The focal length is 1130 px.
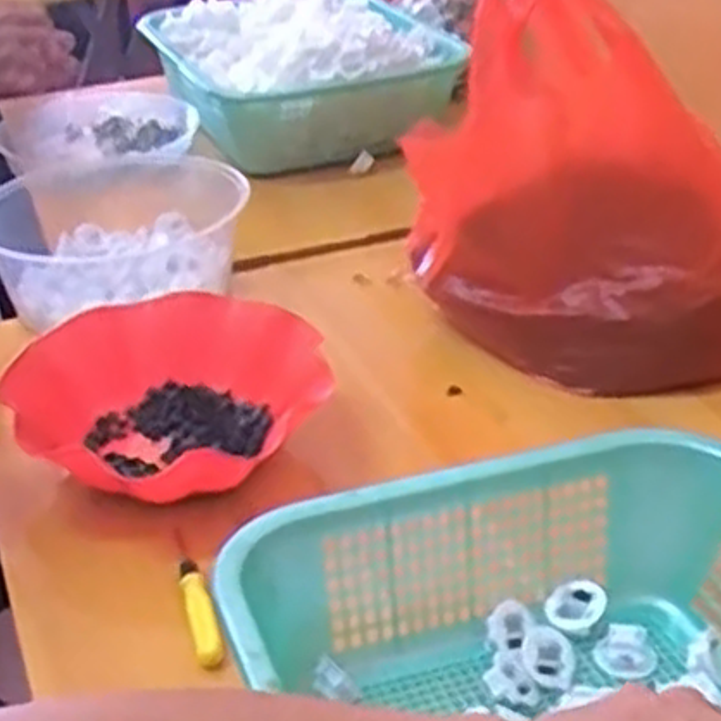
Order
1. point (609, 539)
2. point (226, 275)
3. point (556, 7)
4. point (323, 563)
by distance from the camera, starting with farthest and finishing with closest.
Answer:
1. point (226, 275)
2. point (556, 7)
3. point (609, 539)
4. point (323, 563)

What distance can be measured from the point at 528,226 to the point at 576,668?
379mm

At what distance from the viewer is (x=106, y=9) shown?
8.525ft

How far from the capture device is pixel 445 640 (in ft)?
2.06

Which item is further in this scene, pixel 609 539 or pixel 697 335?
pixel 697 335

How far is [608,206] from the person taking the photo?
34.13 inches

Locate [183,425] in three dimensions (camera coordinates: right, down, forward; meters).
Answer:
(-0.132, 0.048, 0.837)

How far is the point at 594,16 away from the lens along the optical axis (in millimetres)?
836

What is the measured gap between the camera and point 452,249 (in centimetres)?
92.3

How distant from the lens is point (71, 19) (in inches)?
101.41

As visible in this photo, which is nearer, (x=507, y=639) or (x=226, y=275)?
(x=507, y=639)

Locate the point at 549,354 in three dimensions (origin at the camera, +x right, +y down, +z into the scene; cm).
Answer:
(14.2, -0.3, 88.6)

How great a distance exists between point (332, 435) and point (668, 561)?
0.953ft

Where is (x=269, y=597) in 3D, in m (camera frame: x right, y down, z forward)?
(-0.046, 0.122, 0.573)

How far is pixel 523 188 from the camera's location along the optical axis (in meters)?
0.88

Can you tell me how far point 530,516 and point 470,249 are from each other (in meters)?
0.33

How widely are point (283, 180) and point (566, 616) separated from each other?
30.41 inches

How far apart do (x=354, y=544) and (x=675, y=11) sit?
2.364 ft

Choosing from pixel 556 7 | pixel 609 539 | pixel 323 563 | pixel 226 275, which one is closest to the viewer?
pixel 323 563

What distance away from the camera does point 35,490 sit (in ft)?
2.79

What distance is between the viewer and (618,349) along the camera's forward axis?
87.3cm

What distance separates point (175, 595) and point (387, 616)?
0.469 ft

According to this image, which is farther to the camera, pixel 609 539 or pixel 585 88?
pixel 585 88
